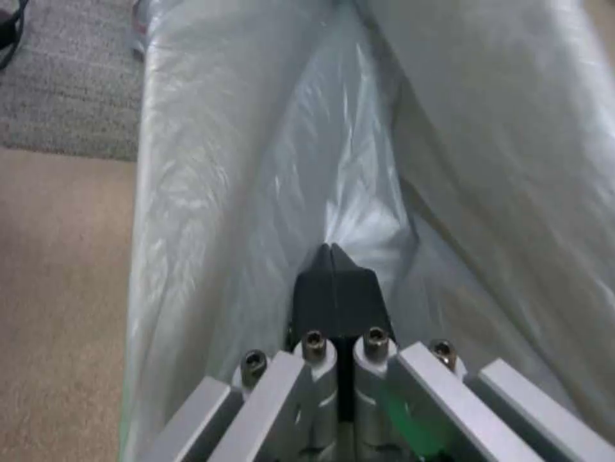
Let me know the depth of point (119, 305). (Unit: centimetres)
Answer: 37.2
